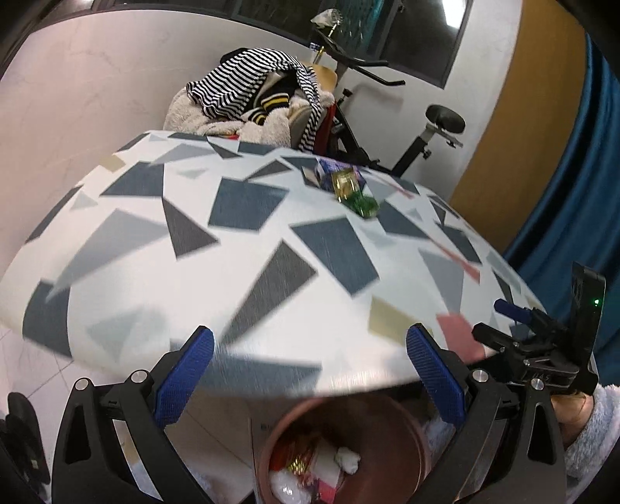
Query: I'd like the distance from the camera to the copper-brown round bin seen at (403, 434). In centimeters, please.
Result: 29.0
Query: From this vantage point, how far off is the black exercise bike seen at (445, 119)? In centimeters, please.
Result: 79.4
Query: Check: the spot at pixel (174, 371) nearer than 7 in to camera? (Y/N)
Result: Y
